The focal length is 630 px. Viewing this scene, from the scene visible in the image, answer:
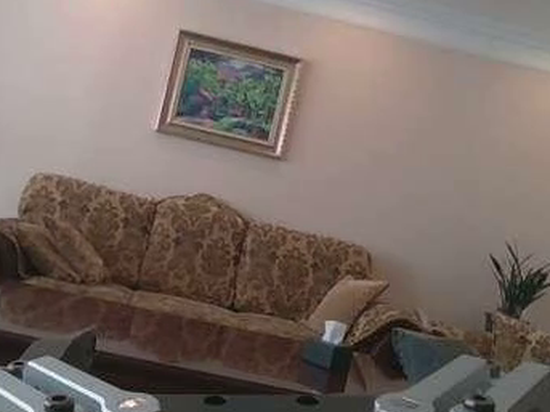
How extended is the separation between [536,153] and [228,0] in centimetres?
219.1

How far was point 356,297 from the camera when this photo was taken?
10.648 ft

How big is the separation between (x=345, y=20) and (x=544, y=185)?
165.8 centimetres

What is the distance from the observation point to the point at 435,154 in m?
4.070

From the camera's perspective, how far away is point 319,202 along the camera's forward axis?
3.947 meters

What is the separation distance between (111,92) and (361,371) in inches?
91.97

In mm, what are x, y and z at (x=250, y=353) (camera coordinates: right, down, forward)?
(-83, 491, 2104)

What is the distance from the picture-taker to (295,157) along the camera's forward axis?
12.879 ft

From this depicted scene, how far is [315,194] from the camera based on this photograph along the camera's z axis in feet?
12.936

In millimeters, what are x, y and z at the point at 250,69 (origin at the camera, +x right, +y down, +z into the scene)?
(-152, -842, 3864)

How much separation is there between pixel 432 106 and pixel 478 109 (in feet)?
1.007

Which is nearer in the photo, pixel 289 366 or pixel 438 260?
pixel 289 366

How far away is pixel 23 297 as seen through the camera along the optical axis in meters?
2.122

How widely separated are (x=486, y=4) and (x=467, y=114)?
2.226 feet

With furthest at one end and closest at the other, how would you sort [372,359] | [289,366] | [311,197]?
[311,197], [372,359], [289,366]

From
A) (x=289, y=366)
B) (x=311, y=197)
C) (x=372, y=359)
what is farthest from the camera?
(x=311, y=197)

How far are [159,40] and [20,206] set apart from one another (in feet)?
4.278

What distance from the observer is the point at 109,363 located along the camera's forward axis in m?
1.658

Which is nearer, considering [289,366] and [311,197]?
[289,366]

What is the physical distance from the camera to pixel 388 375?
2.289m

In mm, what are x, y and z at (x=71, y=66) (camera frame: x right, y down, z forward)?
(-1235, -849, 3701)

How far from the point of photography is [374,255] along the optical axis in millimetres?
3997

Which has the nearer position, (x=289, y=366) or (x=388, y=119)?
(x=289, y=366)
